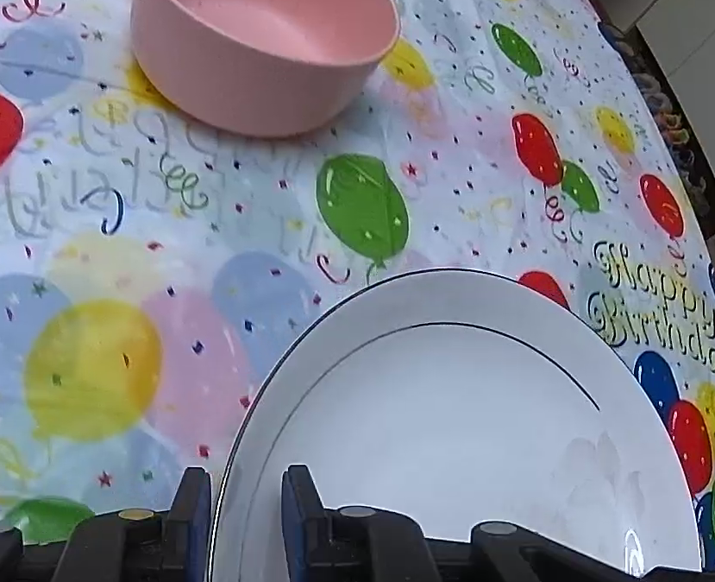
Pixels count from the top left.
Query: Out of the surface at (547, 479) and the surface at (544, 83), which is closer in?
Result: The surface at (547, 479)
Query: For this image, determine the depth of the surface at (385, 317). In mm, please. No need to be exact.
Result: 185 mm
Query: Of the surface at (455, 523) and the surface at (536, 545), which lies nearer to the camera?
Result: The surface at (536, 545)
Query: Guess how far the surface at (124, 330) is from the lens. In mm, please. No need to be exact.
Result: 196 mm
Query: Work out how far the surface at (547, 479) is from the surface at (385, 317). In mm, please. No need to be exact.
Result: 83 mm
